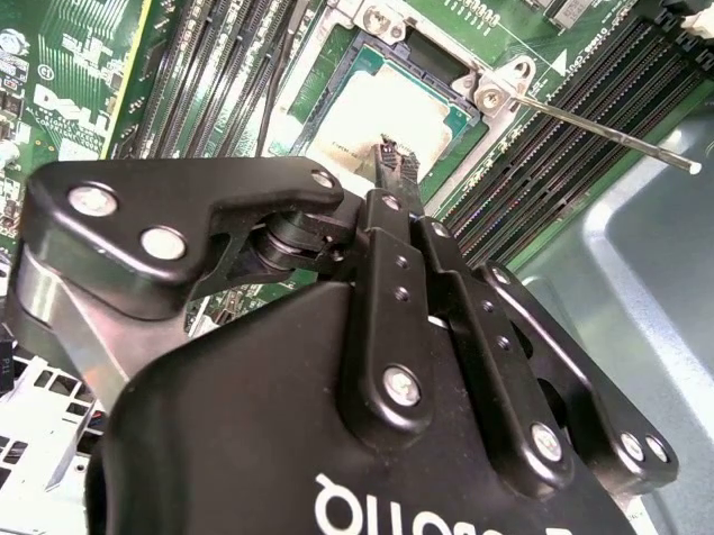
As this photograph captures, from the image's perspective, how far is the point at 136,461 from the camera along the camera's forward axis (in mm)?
52

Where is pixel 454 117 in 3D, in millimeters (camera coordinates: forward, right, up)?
(156, 34, 53)

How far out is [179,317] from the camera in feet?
0.259

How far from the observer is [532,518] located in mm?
70

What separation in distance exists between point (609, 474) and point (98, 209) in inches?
4.26

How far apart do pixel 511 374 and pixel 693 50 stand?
124 millimetres

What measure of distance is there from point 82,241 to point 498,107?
13.7cm

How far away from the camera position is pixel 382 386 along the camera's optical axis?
0.220 ft

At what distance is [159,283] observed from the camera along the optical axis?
2.73 inches

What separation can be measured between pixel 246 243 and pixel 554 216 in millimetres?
131

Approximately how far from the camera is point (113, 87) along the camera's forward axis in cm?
15.5

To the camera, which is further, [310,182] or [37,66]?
[37,66]

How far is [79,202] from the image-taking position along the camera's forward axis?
0.070 meters

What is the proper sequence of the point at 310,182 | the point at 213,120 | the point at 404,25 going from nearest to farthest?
the point at 310,182 → the point at 404,25 → the point at 213,120

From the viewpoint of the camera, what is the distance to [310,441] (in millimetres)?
62

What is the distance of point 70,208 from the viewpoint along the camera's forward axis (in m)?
0.068

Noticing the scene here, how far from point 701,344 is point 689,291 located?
0.018 meters

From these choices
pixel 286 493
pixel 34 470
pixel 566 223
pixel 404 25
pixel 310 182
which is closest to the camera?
pixel 286 493

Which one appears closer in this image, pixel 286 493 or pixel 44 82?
pixel 286 493

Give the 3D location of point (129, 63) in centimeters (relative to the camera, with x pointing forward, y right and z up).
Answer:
(11.9, -6.1, 5.5)

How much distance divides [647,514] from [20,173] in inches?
9.65

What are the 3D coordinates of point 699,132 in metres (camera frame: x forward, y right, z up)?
(0.159, 0.124, 0.049)

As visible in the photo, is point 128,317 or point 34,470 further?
point 34,470
